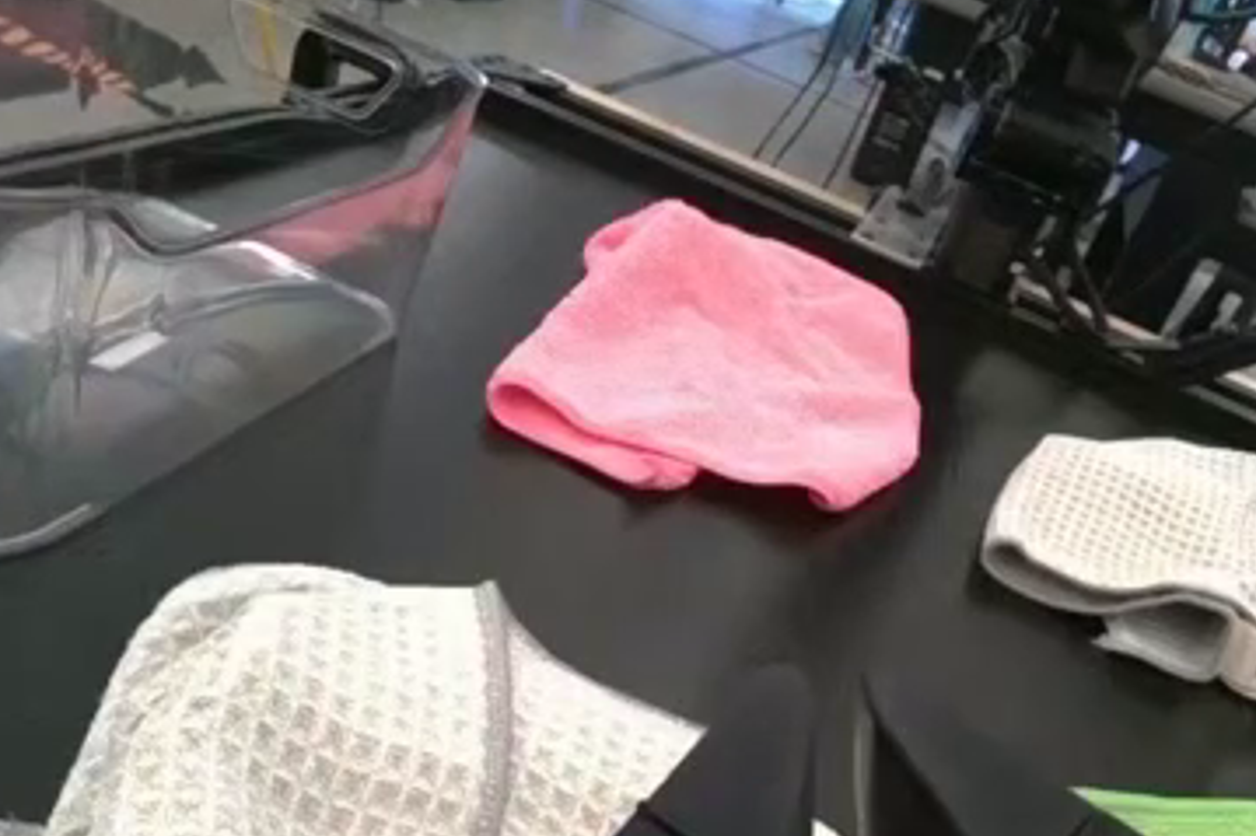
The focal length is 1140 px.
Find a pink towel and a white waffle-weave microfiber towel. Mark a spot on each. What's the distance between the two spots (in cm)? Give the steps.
Pink towel: pixel (711, 362), depth ≈ 52.2 cm
White waffle-weave microfiber towel: pixel (1149, 536), depth ≈ 45.3 cm
Difference in the image plane ≈ 19.4 cm
Depth difference = 52.2 - 45.3 = 6.9 cm
Total distance = √(difference in the image plane² + depth difference²) = √(19.4² + 6.9²) = 20.6 cm
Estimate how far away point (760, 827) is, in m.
0.072
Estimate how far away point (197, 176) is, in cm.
51.2
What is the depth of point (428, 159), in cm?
40.9
